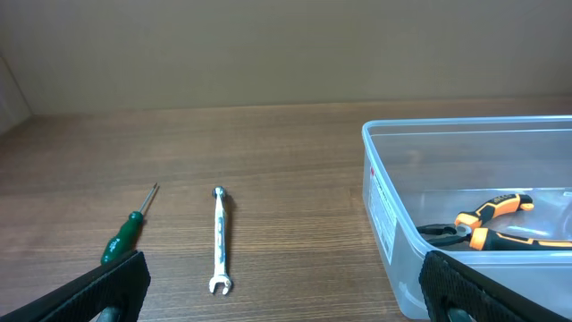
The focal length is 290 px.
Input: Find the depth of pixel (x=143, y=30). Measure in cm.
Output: ~53.4 cm
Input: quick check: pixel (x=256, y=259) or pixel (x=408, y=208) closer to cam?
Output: pixel (x=256, y=259)
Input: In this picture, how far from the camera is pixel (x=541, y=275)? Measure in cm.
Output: ~18.5 cm
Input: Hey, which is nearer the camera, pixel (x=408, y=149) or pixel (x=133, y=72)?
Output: pixel (x=408, y=149)
